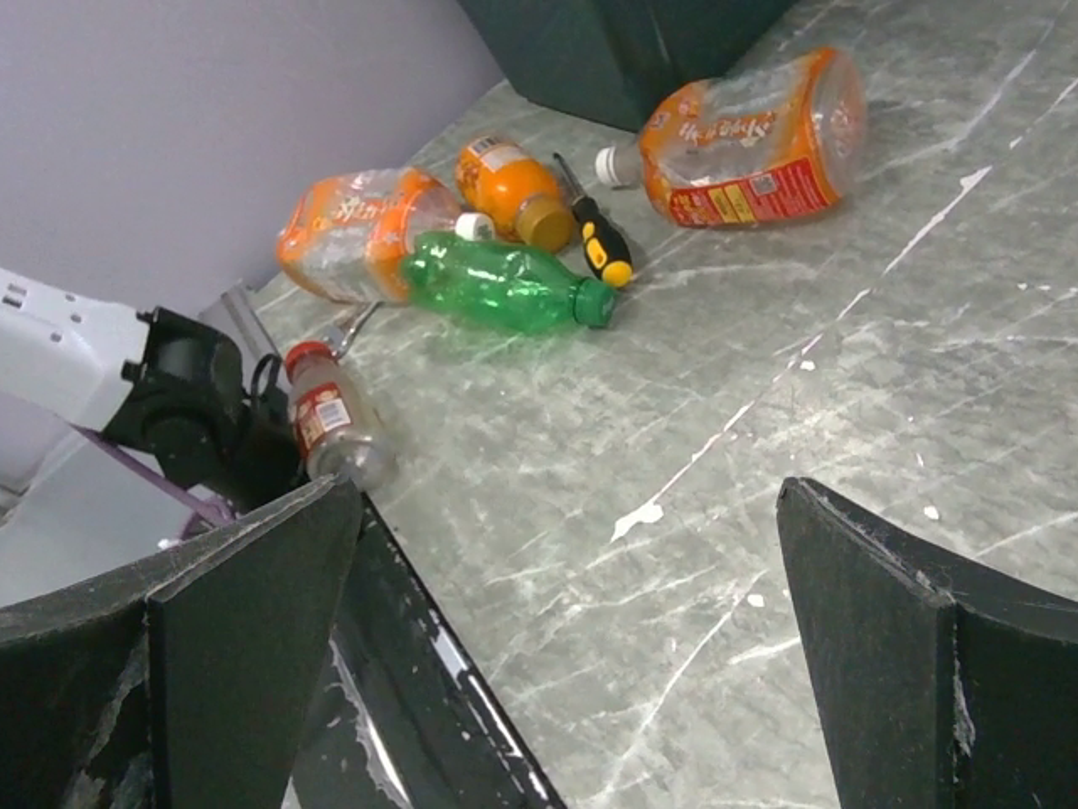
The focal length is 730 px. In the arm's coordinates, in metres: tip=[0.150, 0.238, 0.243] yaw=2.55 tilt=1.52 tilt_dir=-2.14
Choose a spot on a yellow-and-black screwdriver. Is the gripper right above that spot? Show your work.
Yellow-and-black screwdriver: pixel (605, 245)
Going straight down, the gripper lands at: (801, 736)
Offset right in the image: about -0.079 m
Offset up in the image: about 0.322 m
Image right, in the arm's axes = (cos(yaw), sin(yaw)) = (cos(2.55), sin(2.55)) = (-0.830, 0.558)
Image up, in the arm's axes = (-sin(yaw), cos(yaw)) = (-0.558, -0.830)
Move = offset right * image right + offset up * image up = -0.079 * (-0.830, 0.558) + 0.322 * (-0.558, -0.830) = (-0.114, -0.311) m
Target = tip + move = (0.150, 0.238) + (-0.114, -0.311) = (0.036, -0.073) m
Length of the move = sqrt((-0.114)^2 + (-0.311)^2) = 0.331 m
Lined up (within 0.02 m)? 0.331 >= 0.02, so no
